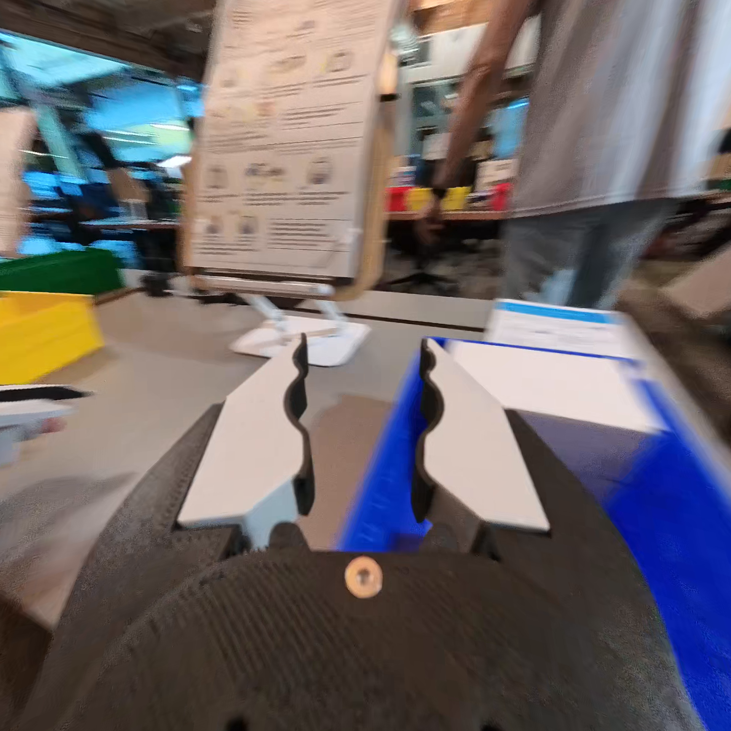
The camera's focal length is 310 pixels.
checking depth order, the surface at <528, 187> or the person at pixel <593, 158> nearer the camera? Reply in plain English.

Out of the surface at <528, 187> and the person at pixel <593, 158>, closest to the camera is the person at pixel <593, 158>.

For this image, is the yellow bin at pixel <43, 332> less than 30cm away from the camera?

No

is the green bin at pixel <59, 268> nearer to camera compared to the white box at pixel <545, 379>

No

Depth estimate for the surface at <486, 312>, please. Measure in centimeters. No need to be exact. Reply in plain English.

From the viewpoint of this photo, the surface at <486, 312> is 67cm away.

